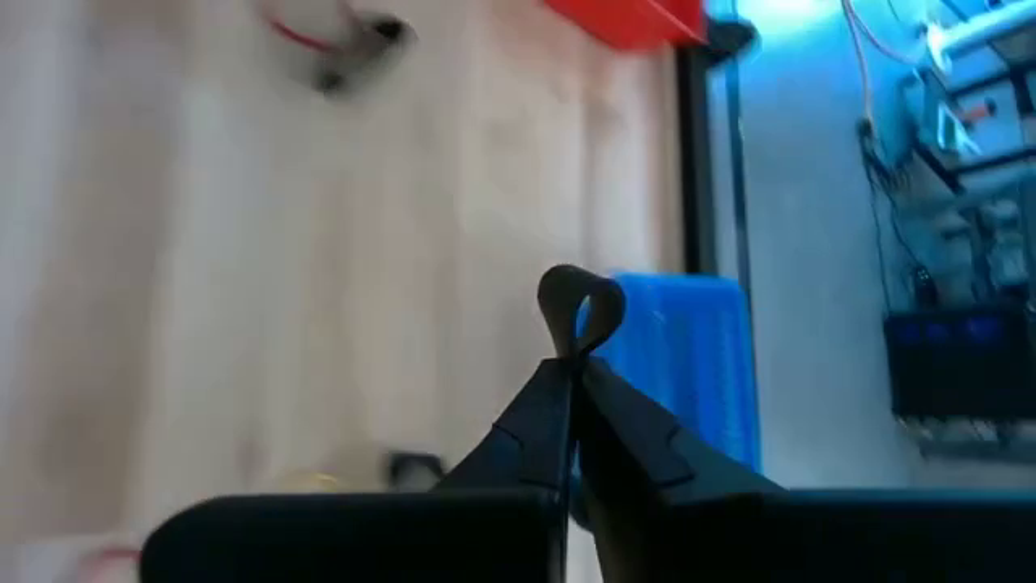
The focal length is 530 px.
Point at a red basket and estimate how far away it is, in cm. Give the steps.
Location: (635, 25)
Edges: (578, 25), (704, 25)
Size in the image = 704 - 578 = 126 px
Real size ~ 8.7 cm
Distance = focal length * real size / size in the image = 530 * 8.7 / 126 = 36.6 cm
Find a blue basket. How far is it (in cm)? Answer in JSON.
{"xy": [677, 350], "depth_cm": 36.8}
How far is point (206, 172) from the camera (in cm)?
23.2
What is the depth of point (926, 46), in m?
3.126
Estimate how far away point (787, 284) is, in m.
2.042
